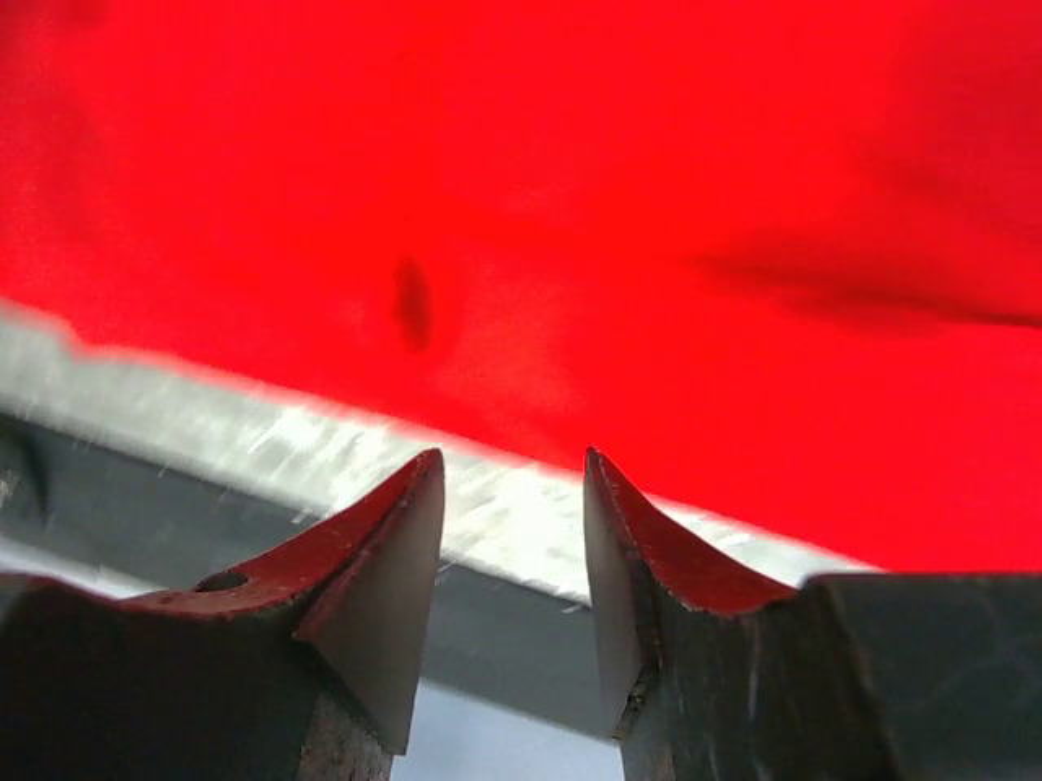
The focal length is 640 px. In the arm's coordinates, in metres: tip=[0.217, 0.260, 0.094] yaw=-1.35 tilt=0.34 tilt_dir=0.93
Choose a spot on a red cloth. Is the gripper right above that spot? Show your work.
Red cloth: pixel (713, 243)
Where the gripper would land: (573, 307)
Error right in the picture ~ 0.041 m
Error up in the picture ~ 0.026 m
Picture right, in the arm's axes = (cos(yaw), sin(yaw)) = (cos(-1.35), sin(-1.35)) = (0.219, -0.976)
Picture up, in the arm's axes = (-sin(yaw), cos(yaw)) = (0.976, 0.219)
Move = error right * picture right + error up * picture up = 0.041 * (0.219, -0.976) + 0.026 * (0.976, 0.219) = (0.034, -0.034) m
New position = tip + move = (0.217, 0.260) + (0.034, -0.034) = (0.251, 0.226) m
Distance to move = sqrt(0.034**2 + (-0.034)**2) = 0.048 m
Lined up (within 0.02 m)? 0.048 >= 0.02, so no
